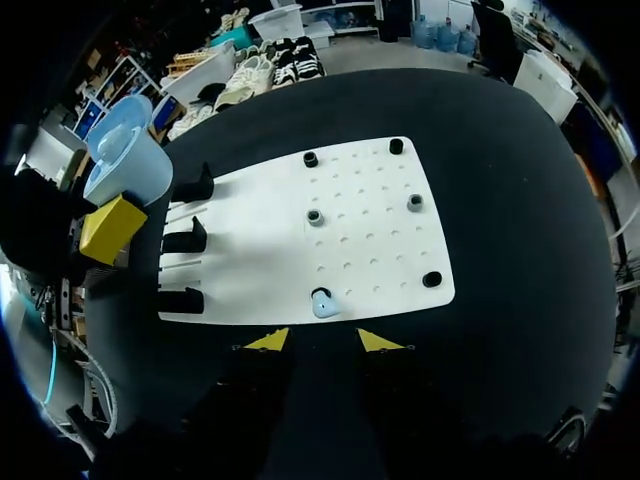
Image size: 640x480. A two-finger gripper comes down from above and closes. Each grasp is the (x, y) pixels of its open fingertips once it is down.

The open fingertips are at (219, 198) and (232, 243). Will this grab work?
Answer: No

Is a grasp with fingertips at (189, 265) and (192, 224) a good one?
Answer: Yes

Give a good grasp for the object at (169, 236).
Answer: [[167, 259], [222, 225]]

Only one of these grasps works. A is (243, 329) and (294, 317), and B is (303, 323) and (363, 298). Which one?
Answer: B

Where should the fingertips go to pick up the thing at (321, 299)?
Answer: [[305, 311], [354, 294]]

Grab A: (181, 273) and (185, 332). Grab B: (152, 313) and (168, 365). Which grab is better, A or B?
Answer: A

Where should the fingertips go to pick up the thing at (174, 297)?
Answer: [[184, 281], [185, 324]]

